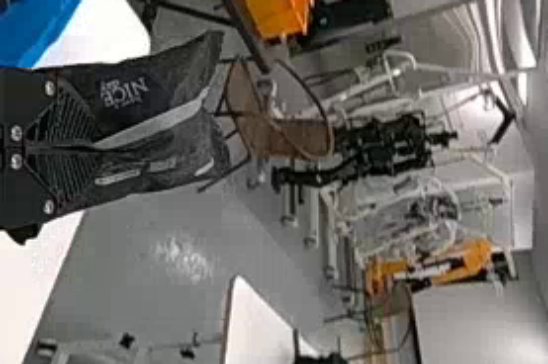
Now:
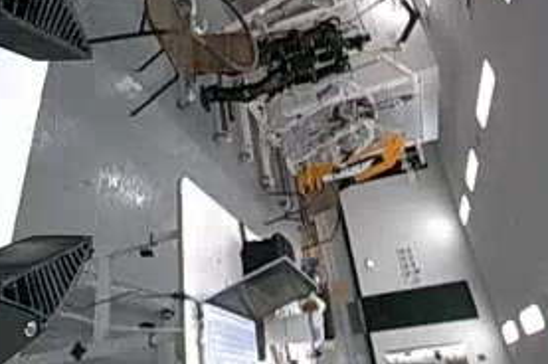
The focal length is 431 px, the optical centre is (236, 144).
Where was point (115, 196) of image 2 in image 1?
[170, 272]
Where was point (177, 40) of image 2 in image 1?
[251, 123]
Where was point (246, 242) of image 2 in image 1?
[299, 356]
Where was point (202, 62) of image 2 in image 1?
[276, 145]
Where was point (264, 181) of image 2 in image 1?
[328, 271]
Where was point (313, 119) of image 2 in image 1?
[388, 211]
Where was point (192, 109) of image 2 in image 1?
[262, 190]
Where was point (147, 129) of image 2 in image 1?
[212, 206]
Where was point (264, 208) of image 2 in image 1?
[325, 302]
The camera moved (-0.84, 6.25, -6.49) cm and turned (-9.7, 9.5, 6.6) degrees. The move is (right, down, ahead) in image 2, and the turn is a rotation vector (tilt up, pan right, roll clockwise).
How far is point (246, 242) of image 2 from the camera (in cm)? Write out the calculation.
Same point in image 1: (299, 356)
Lens distortion: small
With the camera's turn undone = (299, 356) rotated by (9.7, -9.5, -6.6) degrees = (243, 266)
Disparity in y = 266 - 242 = 24 px
Pixels from centre = 266 - 144 = 122 px
Depth = (focal length * move down - pixels from centre * move ahead) / disparity = (431 * 6.25 - 122 * (-6.49)) / 24 = (2693.75 - (-791.78)) / 24 = 3485.53 / 24 = 145.2 cm
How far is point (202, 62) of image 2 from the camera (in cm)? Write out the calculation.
Same point in image 1: (276, 145)
Lens distortion: small
With the camera's turn undone = (276, 145) rotated by (9.7, -9.5, -6.6) degrees = (200, 71)
Disparity in y = 71 - 62 = 9 px, too small to triangulate
Estimated depth ~ 213.5 cm
